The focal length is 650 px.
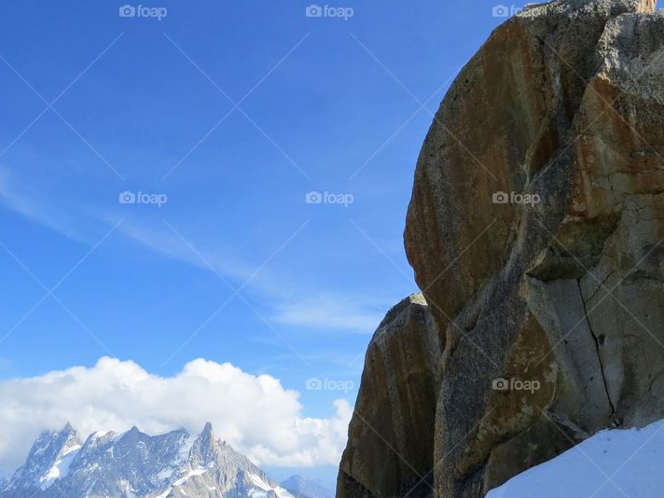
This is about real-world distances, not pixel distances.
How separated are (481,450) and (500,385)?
272 centimetres

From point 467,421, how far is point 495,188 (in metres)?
9.42

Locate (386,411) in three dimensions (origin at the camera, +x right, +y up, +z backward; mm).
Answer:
(3480, -10327, -41087)

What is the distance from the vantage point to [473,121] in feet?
90.3

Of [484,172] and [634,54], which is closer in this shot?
[634,54]

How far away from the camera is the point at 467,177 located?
28.1 metres

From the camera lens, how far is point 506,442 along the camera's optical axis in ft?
76.7

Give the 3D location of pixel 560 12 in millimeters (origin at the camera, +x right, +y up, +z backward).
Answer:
(8699, 9007, -25065)

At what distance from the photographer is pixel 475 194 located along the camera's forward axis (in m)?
27.9

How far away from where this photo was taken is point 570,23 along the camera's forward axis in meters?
24.7

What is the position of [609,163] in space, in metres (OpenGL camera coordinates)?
(9.41, 2.89, -22.29)

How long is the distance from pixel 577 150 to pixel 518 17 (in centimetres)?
654

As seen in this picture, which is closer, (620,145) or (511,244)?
(620,145)

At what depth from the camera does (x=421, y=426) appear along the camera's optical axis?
39582mm

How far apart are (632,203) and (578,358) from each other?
5603 millimetres

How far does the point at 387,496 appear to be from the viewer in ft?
132

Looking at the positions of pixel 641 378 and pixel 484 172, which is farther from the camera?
pixel 484 172

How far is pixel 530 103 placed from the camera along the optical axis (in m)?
25.7

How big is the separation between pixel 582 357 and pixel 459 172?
9.63m

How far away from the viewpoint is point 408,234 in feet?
105

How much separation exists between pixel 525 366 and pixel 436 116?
481 inches
